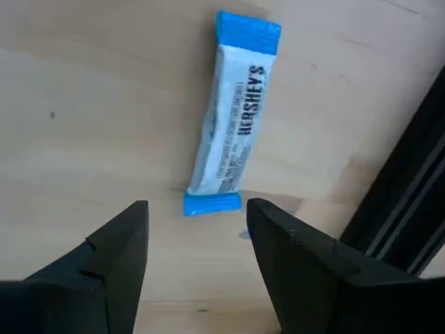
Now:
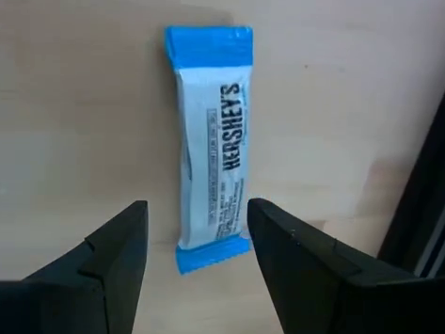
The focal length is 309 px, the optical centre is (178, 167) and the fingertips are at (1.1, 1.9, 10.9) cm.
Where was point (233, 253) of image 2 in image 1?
[229, 208]
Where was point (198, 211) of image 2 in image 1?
[211, 164]
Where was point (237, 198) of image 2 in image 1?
[243, 160]
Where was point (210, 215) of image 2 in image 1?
[220, 169]
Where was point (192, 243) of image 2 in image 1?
[199, 190]
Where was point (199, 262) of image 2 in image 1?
[201, 209]
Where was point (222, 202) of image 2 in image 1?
[231, 161]
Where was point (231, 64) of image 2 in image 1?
[261, 51]
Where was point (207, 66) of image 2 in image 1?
[243, 47]
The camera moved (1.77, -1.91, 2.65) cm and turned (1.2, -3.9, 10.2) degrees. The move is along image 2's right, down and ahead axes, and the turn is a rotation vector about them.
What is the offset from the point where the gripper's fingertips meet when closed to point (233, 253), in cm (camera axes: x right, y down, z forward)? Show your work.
In image 1: (229, 208)
Lens distortion: small
With the camera's turn undone = (229, 208) rotated by (-1.2, 3.9, -10.2) degrees = (258, 203)
Disparity in y = 203 - 253 = -50 px
Pixels from centre = 203 - 167 = 36 px
Depth = (focal length · move down - pixels from centre · move ahead) / disparity = (309 · (-1.91) - 36 · 2.65) / (-50) = (-590.19 - 95.4) / (-50) = -685.59 / (-50) = 13.7 cm
Right of the camera = (x - centre x) · depth / focal length = (233 - 178) · 13.7 / 309 = 2.4 cm
Down from the camera = (y - centre y) · depth / focal length = (253 - 167) · 13.7 / 309 = 3.8 cm
From the fingertips = (right, down, depth) - fingertips = (2.4, 3.8, 13.7) - (1.1, 1.9, 10.9) = (1.3, 1.9, 2.8) cm
Between the fingers? no
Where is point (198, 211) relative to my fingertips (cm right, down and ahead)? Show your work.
In image 1: (211, 164)
Lens distortion: small
With the camera's turn undone = (211, 164) rotated by (-1.2, 3.9, -10.2) degrees = (232, 163)
Disparity in y = 163 - 211 = -48 px
Pixels from centre = 163 - 167 = -4 px
Depth = (focal length · move down - pixels from centre · move ahead) / disparity = (309 · (-1.91) - (-4) · 2.65) / (-48) = (-590.19 - (-10.6)) / (-48) = -579.59 / (-48) = 12.1 cm
Right of the camera = (x - centre x) · depth / focal length = (198 - 178) · 12.1 / 309 = 0.8 cm
Down from the camera = (y - centre y) · depth / focal length = (211 - 167) · 12.1 / 309 = 1.7 cm
From the fingertips = (right, down, depth) - fingertips = (0.8, 1.7, 12.1) - (1.1, 1.9, 10.9) = (-0.3, -0.2, 1.2) cm
Between the fingers? maybe
